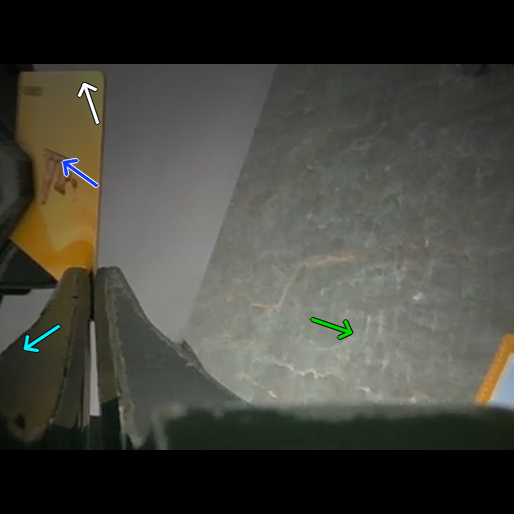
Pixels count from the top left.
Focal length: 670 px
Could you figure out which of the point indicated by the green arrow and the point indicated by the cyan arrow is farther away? the point indicated by the green arrow
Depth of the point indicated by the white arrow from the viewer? 155 millimeters
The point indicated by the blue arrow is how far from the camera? 164 millimeters
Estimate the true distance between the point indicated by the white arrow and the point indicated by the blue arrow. 21 millimeters
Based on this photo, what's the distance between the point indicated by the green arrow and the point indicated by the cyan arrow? 388 millimeters
